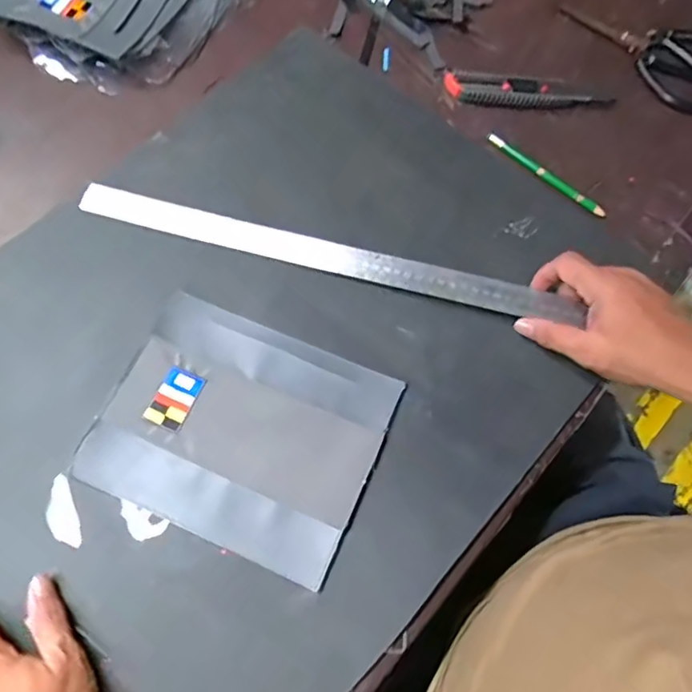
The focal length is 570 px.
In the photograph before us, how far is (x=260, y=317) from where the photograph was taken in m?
0.504

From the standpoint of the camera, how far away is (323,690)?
0.396m

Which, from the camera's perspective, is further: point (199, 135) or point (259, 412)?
point (199, 135)

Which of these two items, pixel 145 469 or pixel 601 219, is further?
pixel 601 219

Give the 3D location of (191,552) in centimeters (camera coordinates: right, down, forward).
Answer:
(-11.7, 15.5, 43.3)

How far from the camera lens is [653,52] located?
62.7 centimetres

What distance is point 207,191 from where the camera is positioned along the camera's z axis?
1.876 feet

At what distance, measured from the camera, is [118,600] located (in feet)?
1.365

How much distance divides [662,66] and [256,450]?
0.587 m

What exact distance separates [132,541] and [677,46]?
2.401 ft

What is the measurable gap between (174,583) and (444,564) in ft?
0.658

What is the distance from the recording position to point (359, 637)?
0.412 m

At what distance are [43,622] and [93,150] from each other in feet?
1.437

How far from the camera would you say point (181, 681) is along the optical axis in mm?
393

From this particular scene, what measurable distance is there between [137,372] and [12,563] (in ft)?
0.548

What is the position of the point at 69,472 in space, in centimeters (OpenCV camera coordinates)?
(-21.8, 9.9, 45.2)

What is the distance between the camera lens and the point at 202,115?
599mm

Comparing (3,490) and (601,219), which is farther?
(601,219)

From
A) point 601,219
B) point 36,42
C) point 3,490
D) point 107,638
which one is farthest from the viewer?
point 36,42

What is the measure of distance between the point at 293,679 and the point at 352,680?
4.1 centimetres

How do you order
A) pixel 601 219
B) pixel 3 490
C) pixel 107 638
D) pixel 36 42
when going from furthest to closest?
1. pixel 36 42
2. pixel 601 219
3. pixel 3 490
4. pixel 107 638

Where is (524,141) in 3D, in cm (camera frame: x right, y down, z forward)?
(17.8, -20.5, 57.5)

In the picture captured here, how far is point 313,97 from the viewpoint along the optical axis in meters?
0.602
